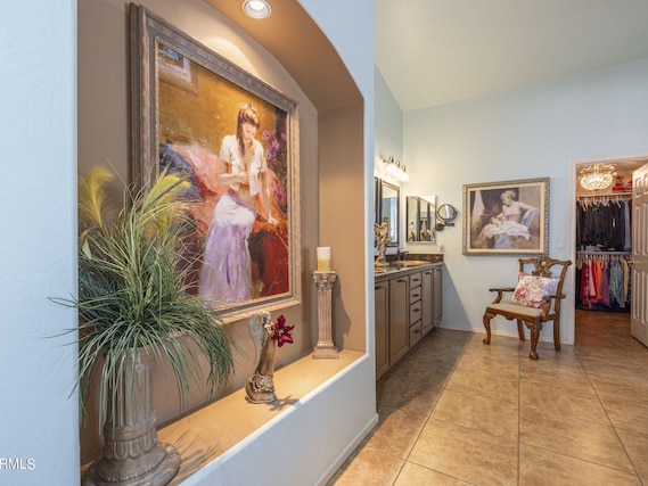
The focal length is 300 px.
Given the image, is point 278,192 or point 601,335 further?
point 601,335

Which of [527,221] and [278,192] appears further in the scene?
[527,221]

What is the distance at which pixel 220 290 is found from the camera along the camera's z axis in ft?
4.56

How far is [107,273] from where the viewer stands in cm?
82

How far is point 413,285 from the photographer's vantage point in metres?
3.14

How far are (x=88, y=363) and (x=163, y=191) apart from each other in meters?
0.47

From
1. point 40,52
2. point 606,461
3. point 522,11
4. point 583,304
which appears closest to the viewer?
point 40,52

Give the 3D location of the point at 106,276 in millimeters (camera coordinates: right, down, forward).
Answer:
(-605, 92, 826)

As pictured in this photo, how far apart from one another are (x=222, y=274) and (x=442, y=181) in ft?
12.3

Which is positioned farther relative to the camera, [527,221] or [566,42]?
[527,221]

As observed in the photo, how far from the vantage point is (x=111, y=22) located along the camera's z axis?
3.38 ft

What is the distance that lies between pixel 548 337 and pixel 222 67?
4422mm

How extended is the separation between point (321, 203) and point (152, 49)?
1.25 meters

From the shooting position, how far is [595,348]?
3496mm

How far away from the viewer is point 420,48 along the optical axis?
10.3 feet

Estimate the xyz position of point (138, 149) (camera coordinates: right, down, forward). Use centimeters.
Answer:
(-68, -34, 108)

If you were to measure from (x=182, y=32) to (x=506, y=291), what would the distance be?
4.10 meters

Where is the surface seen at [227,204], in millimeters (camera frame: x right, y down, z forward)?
(-463, -185, 1430)

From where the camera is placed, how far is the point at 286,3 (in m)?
1.35

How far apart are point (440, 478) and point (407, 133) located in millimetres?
4143

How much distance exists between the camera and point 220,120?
1400mm

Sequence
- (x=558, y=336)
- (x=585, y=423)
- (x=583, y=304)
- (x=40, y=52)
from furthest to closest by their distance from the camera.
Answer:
(x=583, y=304) > (x=558, y=336) > (x=585, y=423) > (x=40, y=52)

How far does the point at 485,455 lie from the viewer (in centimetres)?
173
